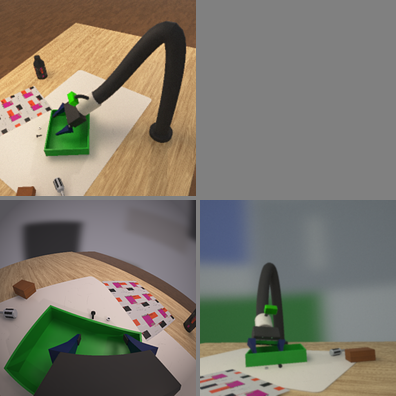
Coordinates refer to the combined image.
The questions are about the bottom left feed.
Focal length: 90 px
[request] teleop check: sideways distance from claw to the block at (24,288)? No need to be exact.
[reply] Maybe 24 cm left.
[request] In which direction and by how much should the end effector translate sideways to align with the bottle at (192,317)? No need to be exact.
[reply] 36 cm right, approximately.
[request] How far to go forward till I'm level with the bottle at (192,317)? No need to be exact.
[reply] Approx. 4 cm.
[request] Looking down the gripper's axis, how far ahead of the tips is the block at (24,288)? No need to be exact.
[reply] I'd say 6 cm.
